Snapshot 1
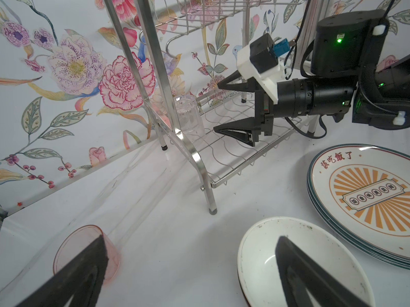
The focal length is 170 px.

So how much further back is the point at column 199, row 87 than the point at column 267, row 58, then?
By about 0.364 meters.

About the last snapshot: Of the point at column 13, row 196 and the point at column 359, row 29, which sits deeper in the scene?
It's the point at column 13, row 196.

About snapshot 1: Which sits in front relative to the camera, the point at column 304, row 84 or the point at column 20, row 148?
Closer: the point at column 304, row 84

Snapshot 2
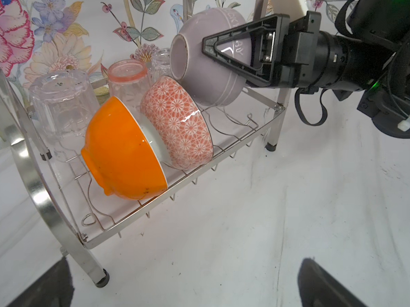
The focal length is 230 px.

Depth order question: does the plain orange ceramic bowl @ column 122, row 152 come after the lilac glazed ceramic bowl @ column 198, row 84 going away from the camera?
no

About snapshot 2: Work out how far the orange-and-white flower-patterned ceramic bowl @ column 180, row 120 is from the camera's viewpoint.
Roughly 0.239 meters.

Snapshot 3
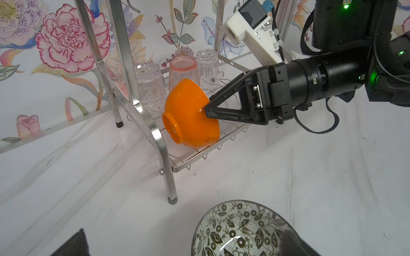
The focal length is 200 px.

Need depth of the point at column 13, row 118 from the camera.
It's about 0.398 meters away.

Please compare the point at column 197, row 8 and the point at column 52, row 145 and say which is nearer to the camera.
The nearer one is the point at column 52, row 145.

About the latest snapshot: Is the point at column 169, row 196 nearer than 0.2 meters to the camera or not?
no

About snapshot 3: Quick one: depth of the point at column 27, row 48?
It's about 0.365 meters away.

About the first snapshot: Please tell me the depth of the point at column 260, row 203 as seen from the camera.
That's 0.349 meters.

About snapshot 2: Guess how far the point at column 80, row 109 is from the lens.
0.276 meters from the camera.

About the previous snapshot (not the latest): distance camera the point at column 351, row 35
I'd estimate 0.266 meters.

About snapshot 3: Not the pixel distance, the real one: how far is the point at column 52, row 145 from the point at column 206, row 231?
It comes to 0.380 meters.

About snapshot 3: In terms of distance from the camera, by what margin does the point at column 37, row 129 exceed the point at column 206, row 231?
0.204 meters farther.

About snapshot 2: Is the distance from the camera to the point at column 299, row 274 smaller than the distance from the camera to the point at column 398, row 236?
yes

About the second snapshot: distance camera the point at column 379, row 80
I'd say 0.270 meters.

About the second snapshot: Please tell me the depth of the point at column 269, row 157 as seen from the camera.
It's roughly 0.395 meters from the lens.

